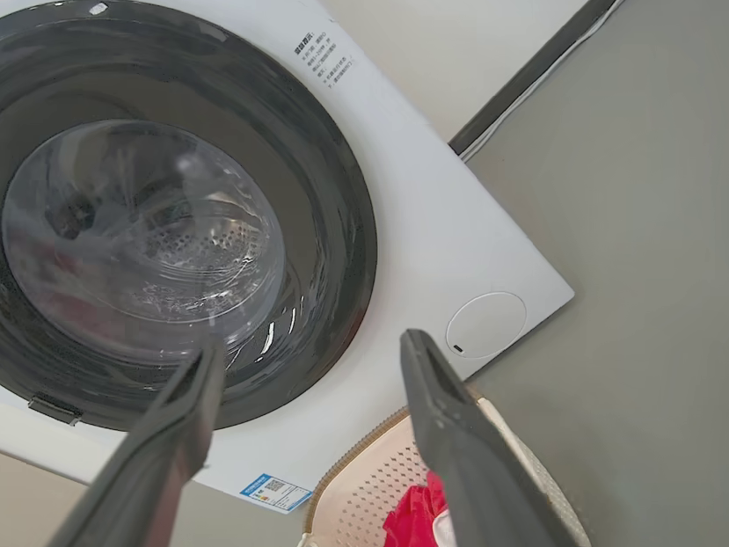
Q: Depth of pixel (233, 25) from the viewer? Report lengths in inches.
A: about 14.0 inches
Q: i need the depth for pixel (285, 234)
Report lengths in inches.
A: about 18.0 inches
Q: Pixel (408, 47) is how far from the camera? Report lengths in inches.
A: about 31.7 inches
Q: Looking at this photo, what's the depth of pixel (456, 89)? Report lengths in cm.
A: about 87.1 centimeters
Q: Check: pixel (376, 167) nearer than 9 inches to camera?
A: no
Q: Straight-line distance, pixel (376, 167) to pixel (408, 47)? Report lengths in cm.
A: about 48.1 centimeters
